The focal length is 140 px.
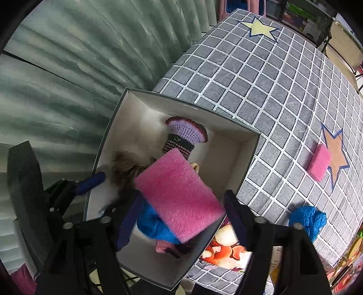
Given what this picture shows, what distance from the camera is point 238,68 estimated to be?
243 mm

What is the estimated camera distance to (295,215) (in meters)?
0.18

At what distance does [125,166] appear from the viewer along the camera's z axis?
25.0 centimetres

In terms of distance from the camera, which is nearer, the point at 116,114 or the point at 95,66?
the point at 116,114

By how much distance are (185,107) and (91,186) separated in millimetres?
179

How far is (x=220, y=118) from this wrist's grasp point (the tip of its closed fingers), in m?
0.10

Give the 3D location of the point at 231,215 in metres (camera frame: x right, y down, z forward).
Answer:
(0.034, 0.043, 0.088)

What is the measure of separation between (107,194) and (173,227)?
0.20m

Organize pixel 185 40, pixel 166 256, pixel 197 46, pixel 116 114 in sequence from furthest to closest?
pixel 185 40, pixel 197 46, pixel 166 256, pixel 116 114

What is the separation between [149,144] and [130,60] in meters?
0.54

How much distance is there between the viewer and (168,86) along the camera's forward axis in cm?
27.4

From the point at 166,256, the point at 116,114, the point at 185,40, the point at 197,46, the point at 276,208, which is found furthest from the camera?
the point at 185,40

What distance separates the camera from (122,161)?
0.826ft

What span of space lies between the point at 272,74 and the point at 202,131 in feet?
0.72

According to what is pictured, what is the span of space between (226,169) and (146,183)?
166mm

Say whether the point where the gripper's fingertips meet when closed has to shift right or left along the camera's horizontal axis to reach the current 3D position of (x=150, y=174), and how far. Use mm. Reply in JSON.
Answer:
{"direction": "left", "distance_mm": 29}

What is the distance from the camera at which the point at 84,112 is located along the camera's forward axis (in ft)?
1.55

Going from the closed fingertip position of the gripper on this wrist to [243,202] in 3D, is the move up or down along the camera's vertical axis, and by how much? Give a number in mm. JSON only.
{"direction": "down", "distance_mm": 52}

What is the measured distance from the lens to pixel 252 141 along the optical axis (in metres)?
0.16

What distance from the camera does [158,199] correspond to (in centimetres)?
11.3

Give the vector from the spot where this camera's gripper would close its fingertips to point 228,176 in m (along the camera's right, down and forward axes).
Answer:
(0.080, 0.003, 0.110)

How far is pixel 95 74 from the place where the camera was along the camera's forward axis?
43.2cm

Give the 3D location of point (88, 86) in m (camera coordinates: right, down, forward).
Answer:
(-0.395, -0.286, 0.431)

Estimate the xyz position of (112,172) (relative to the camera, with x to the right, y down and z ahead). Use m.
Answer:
(-0.135, 0.034, 0.239)

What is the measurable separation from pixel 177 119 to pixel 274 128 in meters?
0.19

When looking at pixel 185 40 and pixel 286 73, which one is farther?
pixel 185 40

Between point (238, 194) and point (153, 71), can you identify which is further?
point (153, 71)
